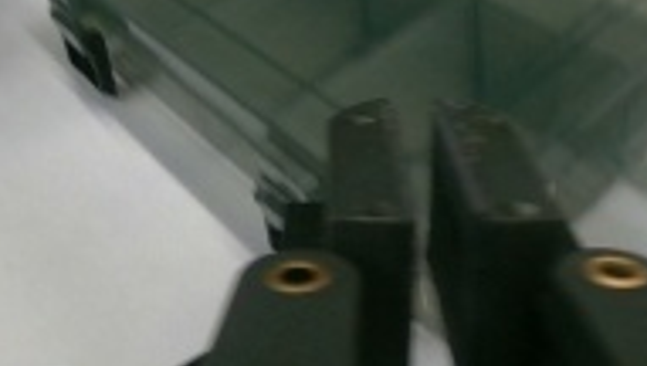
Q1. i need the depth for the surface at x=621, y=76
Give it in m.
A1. The range from the camera to the surface at x=621, y=76 is 0.152 m.

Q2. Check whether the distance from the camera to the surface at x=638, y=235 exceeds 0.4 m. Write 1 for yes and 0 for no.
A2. 0

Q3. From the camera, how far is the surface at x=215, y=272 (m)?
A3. The surface at x=215, y=272 is at a depth of 0.197 m.

